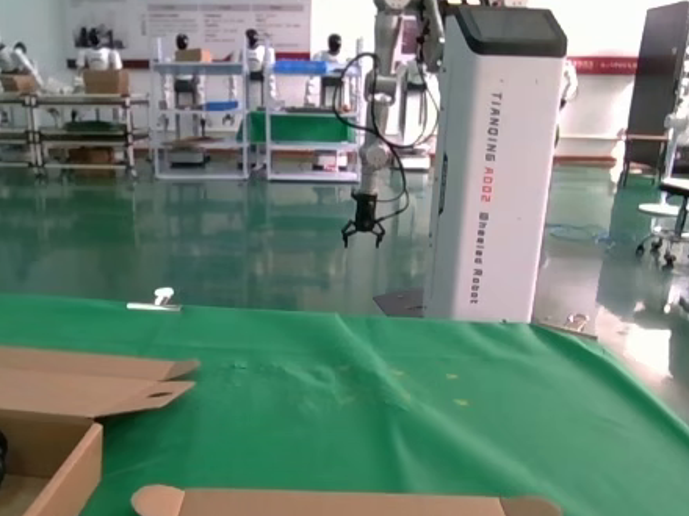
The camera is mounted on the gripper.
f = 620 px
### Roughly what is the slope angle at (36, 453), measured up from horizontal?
approx. 85°

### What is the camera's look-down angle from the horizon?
approx. 15°

